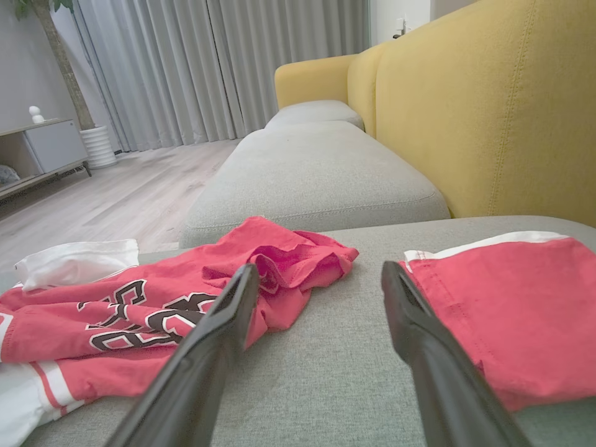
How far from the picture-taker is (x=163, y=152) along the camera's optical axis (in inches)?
133.98

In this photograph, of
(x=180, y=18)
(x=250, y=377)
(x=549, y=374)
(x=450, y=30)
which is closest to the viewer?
(x=549, y=374)

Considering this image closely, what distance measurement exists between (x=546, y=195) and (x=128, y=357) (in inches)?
24.50

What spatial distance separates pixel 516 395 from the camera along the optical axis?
0.150 meters

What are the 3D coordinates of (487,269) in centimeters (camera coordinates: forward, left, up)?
(23.3, -15.2, -3.7)

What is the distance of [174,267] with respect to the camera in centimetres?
33.2

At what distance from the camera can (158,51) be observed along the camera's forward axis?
3.350 m

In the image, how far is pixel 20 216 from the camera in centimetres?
200.4

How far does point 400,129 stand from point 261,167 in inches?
20.90

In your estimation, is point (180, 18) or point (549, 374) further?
point (180, 18)

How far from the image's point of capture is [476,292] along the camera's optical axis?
0.708 ft

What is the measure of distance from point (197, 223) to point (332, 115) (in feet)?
4.466

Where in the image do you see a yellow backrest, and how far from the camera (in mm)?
(526, 111), 451 mm

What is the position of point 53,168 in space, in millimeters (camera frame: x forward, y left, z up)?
(2407, 1842, 412)

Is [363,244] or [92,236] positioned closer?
[363,244]

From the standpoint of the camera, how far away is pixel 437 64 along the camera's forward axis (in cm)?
68.9

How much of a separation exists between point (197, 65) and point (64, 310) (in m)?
3.645

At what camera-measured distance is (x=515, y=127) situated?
1.531 feet
